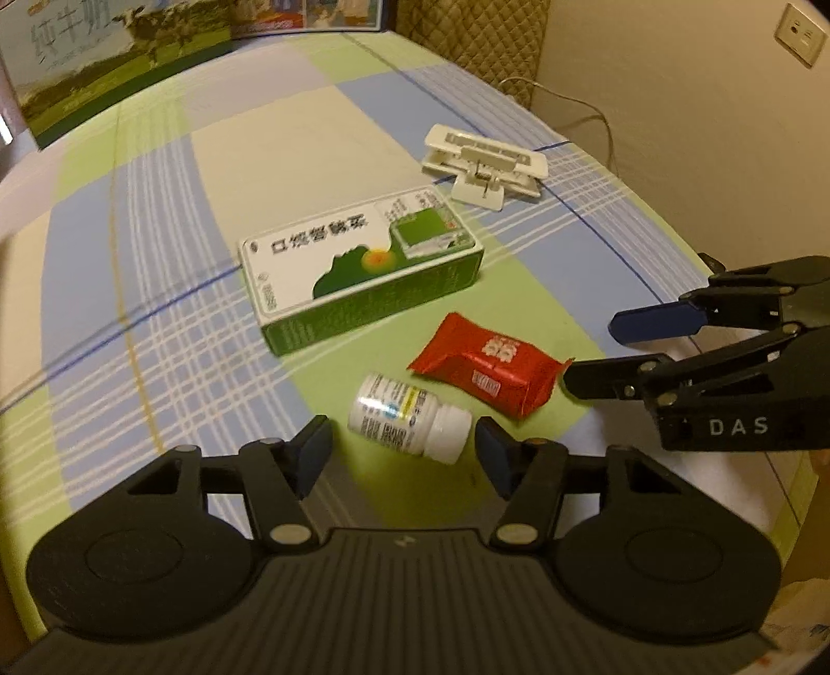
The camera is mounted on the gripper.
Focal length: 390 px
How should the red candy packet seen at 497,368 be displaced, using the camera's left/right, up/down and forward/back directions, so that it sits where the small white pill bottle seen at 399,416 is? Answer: 3.9 cm to the left, then 1.6 cm down, then 1.1 cm back
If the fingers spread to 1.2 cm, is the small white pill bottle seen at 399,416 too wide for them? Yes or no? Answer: yes
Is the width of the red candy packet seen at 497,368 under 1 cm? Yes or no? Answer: no
